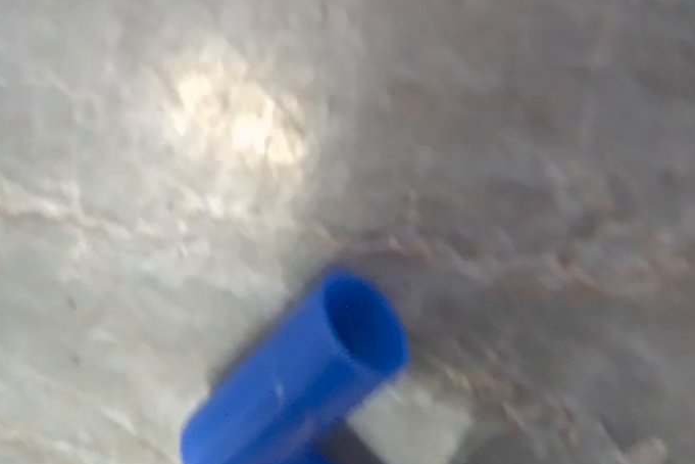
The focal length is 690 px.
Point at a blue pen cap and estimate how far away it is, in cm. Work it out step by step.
Pixel: (325, 361)
Edge pixels: (251, 352), (330, 431)
Apparent size = sqrt((330 - 251)^2 + (431 - 352)^2) = 112 px
Physical size ≈ 1.4 cm
Distance = focal length * physical size / apparent size = 690 * 1.4 / 112 = 8.6 cm
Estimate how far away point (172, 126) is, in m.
0.09
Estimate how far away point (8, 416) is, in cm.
11.5
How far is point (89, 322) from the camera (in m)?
0.10
